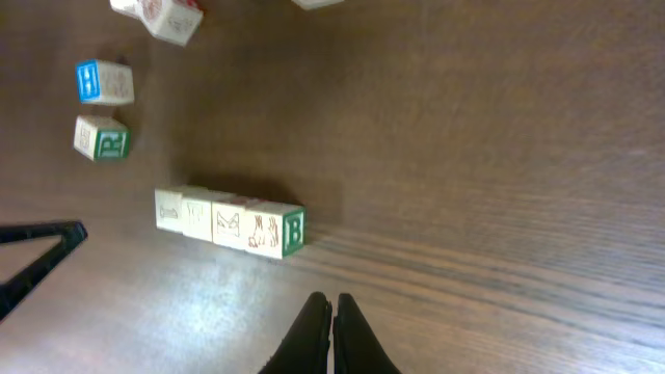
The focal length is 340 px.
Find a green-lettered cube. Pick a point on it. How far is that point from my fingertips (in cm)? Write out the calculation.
Where the fingertips would meet: pixel (328, 309), depth: about 9.5 cm
Green-lettered cube: pixel (102, 134), depth: about 29.5 cm
Ahead = object depth - fingertip depth = 29.5 - 9.5 = 20.0 cm
Right of the fingertips: about -20.0 cm
Down from the fingertips: about -8.0 cm
Straight-line distance = sqrt(ahead^2 + right^2 + down^2) = sqrt(20.0^2 + (-20.0)^2 + (-8.0)^2) = 29.4 cm
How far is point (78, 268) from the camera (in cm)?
38.7
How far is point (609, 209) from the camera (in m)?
0.16
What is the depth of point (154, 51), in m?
0.29
